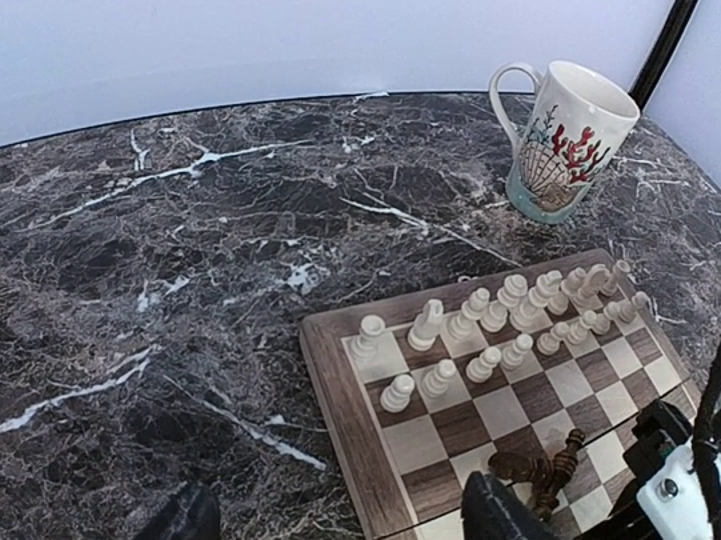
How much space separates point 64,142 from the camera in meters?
0.39

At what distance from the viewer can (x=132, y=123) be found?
0.42 m

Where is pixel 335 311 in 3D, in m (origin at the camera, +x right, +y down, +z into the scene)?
(-0.016, 0.027, 0.295)

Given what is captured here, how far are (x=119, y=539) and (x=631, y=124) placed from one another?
0.47m

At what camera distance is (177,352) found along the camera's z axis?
11.08 inches

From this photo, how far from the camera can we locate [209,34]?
16.47 inches

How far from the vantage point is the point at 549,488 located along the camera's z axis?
22.8 centimetres

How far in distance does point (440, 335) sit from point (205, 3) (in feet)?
1.26

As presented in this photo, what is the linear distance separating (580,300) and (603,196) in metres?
0.22

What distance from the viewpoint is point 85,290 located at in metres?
0.29

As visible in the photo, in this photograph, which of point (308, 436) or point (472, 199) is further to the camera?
point (472, 199)

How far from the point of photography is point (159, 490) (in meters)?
0.22

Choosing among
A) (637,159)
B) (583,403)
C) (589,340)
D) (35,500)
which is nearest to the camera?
(35,500)

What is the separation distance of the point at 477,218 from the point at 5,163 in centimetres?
47.6

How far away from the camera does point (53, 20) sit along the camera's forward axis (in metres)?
0.33

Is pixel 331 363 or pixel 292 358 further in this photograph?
pixel 292 358

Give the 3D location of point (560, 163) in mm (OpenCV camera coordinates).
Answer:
(177, -92, 370)

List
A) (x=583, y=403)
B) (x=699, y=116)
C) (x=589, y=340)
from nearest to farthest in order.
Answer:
(x=583, y=403) < (x=589, y=340) < (x=699, y=116)

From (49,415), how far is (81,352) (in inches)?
1.95

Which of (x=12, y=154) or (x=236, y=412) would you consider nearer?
(x=236, y=412)

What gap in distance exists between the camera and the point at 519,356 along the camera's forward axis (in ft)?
0.92

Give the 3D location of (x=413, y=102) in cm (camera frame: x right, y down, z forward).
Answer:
(6.7, -20.4, 53.2)

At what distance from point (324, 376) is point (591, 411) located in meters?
0.18
